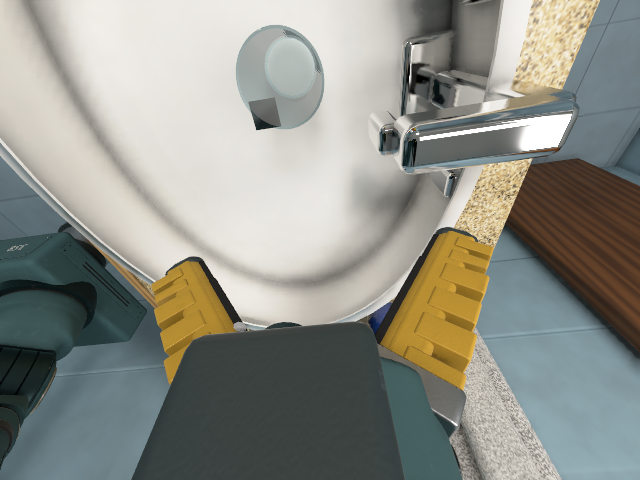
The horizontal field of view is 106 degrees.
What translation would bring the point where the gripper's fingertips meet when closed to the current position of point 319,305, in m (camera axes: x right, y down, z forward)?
(0.000, 0.119, 0.358)

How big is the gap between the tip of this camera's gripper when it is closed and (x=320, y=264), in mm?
379

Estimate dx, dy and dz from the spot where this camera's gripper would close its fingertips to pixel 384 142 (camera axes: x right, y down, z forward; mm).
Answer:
(50, -87, 57)

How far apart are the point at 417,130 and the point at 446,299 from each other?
0.117m

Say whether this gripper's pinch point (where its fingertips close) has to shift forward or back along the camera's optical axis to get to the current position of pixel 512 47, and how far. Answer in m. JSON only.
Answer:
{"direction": "forward", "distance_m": 0.058}

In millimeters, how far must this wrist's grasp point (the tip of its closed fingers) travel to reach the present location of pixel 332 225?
317

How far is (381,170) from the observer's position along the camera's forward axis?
378mm

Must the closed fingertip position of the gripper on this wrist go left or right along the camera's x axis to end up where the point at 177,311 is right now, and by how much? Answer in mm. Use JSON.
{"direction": "left", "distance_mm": 55}

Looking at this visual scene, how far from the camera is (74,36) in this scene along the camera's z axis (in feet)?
0.886

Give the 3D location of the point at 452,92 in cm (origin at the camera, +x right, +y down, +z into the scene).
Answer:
(13.8, -15.4, 25.4)

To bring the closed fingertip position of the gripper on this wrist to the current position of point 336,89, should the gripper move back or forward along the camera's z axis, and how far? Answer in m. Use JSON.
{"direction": "forward", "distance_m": 0.178}

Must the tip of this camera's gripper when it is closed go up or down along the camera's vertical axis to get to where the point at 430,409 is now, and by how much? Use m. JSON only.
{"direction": "down", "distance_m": 0.028}

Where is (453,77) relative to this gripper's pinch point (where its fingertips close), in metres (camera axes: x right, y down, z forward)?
(0.141, -0.183, 0.126)

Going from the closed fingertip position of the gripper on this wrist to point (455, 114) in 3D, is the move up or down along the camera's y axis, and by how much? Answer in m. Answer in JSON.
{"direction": "up", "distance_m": 0.094}

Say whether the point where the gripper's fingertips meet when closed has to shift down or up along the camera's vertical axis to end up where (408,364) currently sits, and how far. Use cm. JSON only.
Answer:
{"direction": "down", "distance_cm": 2.2}

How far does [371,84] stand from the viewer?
30.5 centimetres

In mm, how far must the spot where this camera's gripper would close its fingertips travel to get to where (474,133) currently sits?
129

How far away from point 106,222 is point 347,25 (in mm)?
384

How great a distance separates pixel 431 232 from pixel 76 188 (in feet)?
1.496

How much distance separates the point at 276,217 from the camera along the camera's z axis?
1.408 ft
